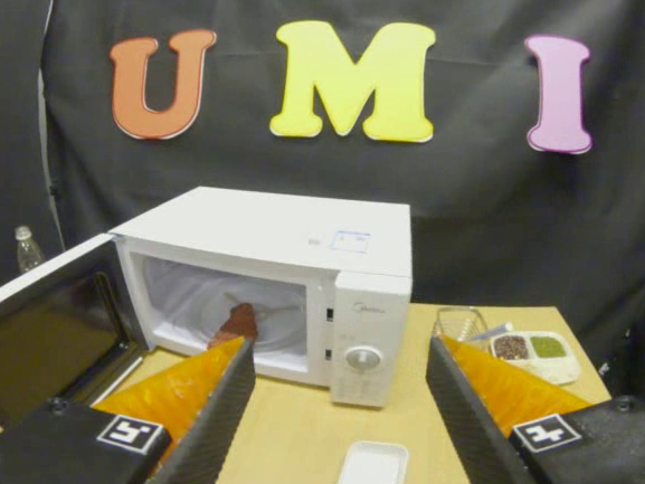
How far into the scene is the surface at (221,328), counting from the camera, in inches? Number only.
22.6

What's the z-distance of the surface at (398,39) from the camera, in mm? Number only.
661

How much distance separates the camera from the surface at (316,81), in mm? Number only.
727

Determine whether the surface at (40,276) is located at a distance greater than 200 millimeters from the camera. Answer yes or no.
Yes

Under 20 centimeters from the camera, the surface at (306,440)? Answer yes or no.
No

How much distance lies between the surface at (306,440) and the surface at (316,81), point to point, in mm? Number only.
775

